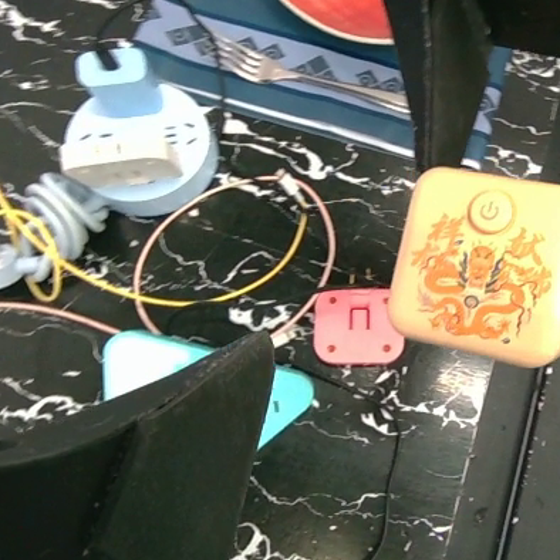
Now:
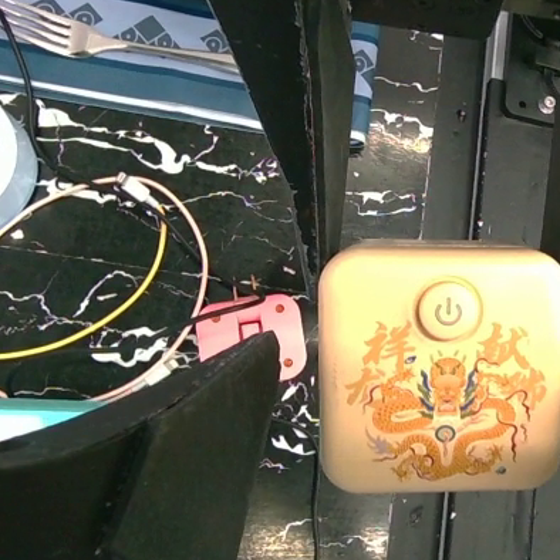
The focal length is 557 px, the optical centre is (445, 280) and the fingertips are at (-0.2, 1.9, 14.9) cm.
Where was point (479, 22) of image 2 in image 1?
out of view
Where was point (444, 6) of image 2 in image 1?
[547, 29]
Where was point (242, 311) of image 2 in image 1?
[355, 298]
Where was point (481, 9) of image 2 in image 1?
out of view
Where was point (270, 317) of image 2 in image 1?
[377, 306]
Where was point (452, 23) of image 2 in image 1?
[555, 44]
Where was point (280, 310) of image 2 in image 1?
[387, 302]
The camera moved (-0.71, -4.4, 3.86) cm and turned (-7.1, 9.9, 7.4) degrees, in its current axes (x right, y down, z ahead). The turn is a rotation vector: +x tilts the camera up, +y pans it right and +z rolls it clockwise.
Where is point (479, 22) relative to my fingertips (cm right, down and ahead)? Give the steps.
In image 1: out of view, so can't triangulate
Depth ≈ 14.5 cm
Right of the camera = (x − centre x) × depth / focal length = (479 − 445) × 14.5 / 557 = 0.9 cm
Down from the camera = (y − centre y) × depth / focal length = (22 − 280) × 14.5 / 557 = -6.7 cm
From the fingertips = (right, down, depth) − fingertips = (0.9, -6.7, 14.5) − (-0.2, 1.9, 14.9) = (1.1, -8.6, -0.4) cm
Between the fingers? no
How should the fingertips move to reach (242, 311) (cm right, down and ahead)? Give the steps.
In image 1: (355, 298)
Lens distortion: small
Corrected for the turn = (355, 298) rotated by (7.1, -9.9, -7.4) degrees = (251, 247)
Shift in y = 247 − 311 = -64 px
Pixels from centre = 247 − 280 = -33 px
Depth = (focal length × move down − pixels from centre × move ahead) / shift = (557 × (-4.4) − (-33) × 3.86) / (-64) = (-2450.8 − (-127.38)) / (-64) = -2323.42 / (-64) = 36.3 cm
Right of the camera = (x − centre x) × depth / focal length = (242 − 445) × 36.3 / 557 = -13.2 cm
Down from the camera = (y − centre y) × depth / focal length = (311 − 280) × 36.3 / 557 = 2.0 cm
From the fingertips = (right, down, depth) − fingertips = (-13.2, 2.0, 36.3) − (-0.2, 1.9, 14.9) = (-13.0, 0.1, 21.4) cm
Between the fingers? no
